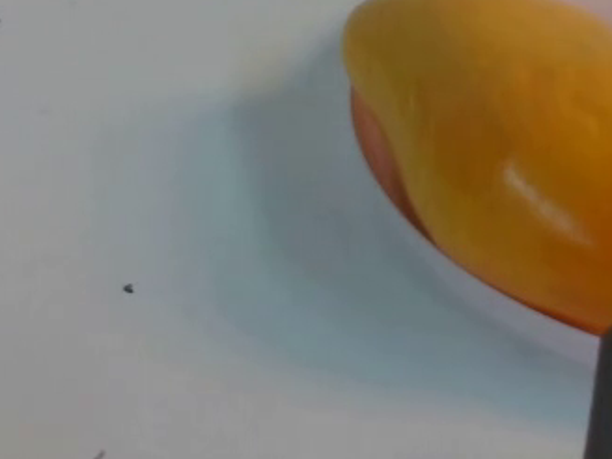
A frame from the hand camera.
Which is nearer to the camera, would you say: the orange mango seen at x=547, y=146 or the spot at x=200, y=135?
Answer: the orange mango seen at x=547, y=146
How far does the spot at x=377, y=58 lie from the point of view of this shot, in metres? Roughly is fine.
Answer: approx. 0.28 m
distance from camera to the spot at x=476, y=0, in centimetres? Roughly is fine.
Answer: approx. 27 cm
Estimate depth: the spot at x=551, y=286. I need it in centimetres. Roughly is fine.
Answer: approx. 24 cm
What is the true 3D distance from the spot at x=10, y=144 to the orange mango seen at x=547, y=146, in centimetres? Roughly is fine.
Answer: approx. 16 cm
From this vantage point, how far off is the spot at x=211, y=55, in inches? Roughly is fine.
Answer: approx. 14 in
